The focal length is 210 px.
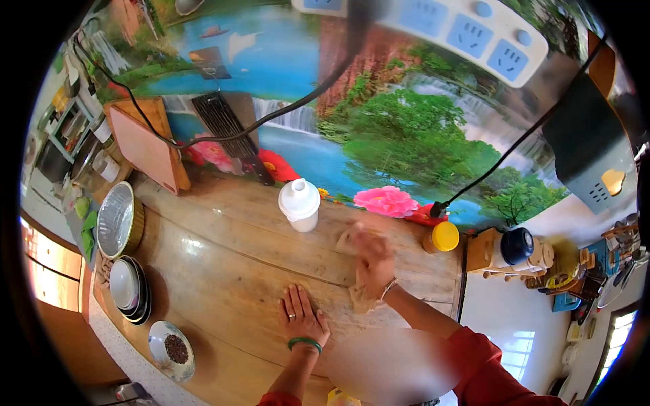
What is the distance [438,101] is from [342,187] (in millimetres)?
305

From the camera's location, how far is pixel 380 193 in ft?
1.506

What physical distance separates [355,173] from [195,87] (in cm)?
36.5

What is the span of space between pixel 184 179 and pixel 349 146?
464mm

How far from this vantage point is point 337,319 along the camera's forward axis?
440 mm

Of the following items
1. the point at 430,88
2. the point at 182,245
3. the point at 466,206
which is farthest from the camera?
the point at 182,245

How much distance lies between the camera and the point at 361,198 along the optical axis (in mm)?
498

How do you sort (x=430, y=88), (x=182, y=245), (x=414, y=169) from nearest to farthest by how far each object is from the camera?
(x=430, y=88)
(x=414, y=169)
(x=182, y=245)

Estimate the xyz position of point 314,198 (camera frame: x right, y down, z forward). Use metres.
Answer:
(-0.046, -0.006, 0.406)

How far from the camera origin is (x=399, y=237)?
53.9 centimetres

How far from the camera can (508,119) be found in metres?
0.188

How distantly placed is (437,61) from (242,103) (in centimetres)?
28.2

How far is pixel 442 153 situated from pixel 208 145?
53.4 centimetres

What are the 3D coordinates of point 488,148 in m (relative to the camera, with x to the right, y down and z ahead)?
(0.227, -0.081, 0.244)

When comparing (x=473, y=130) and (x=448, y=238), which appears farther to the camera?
(x=448, y=238)

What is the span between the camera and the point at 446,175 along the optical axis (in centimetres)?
33.9

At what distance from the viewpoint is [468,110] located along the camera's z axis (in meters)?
0.204

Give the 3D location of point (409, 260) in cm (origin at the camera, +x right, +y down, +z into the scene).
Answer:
(18.9, 15.4, 51.4)

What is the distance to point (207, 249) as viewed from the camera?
0.485 metres

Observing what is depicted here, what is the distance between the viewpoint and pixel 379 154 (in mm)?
340

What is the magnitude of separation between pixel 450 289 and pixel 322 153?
492mm
